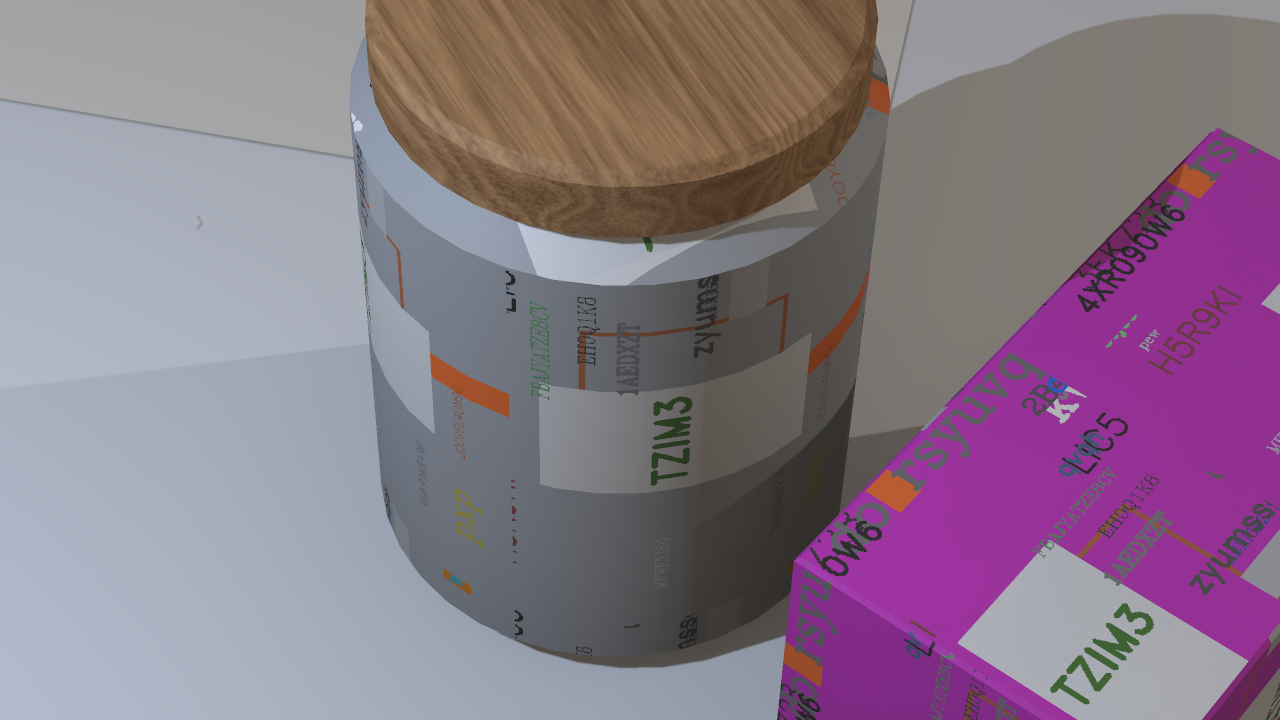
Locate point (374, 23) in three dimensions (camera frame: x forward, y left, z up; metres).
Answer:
(0.423, 0.042, 0.053)

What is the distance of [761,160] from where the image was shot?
407 millimetres

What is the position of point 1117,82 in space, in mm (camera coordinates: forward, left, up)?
(602, -108, 63)

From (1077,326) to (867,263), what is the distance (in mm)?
37

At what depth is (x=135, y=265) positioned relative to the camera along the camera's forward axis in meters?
0.559

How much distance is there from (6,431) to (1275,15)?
302 mm

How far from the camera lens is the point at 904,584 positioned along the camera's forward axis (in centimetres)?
41.6

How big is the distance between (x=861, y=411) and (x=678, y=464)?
0.096 m

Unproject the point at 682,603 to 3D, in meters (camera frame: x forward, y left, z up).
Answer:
(0.479, -0.008, -0.044)

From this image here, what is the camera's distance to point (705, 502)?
0.459 meters

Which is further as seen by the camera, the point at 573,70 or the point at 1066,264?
the point at 1066,264

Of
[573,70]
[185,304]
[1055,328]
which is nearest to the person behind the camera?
[573,70]

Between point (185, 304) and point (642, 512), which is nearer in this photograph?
point (642, 512)

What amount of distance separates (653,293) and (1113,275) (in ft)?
0.301

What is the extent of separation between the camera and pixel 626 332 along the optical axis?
1.384ft

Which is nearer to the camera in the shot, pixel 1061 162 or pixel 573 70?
pixel 573 70

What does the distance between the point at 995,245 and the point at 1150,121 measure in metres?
0.054

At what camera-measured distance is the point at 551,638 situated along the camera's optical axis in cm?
48.7

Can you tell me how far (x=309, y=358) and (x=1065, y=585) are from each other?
187mm

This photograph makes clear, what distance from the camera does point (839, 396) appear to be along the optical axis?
1.544 ft

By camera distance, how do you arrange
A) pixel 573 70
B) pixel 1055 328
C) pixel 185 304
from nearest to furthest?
pixel 573 70 < pixel 1055 328 < pixel 185 304

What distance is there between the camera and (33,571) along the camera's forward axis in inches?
19.93

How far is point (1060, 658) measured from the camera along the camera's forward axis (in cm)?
40.8
